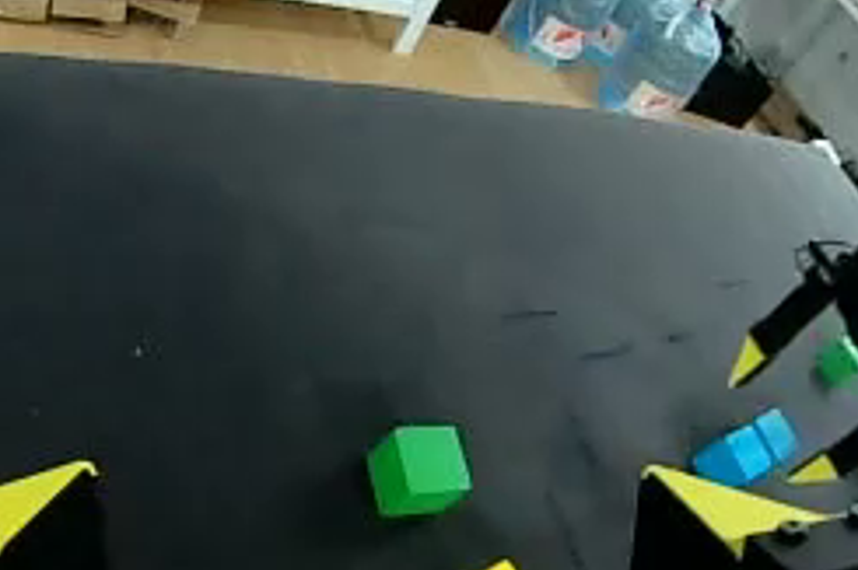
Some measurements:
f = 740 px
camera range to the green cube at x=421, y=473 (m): 0.284
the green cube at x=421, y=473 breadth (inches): 1.6
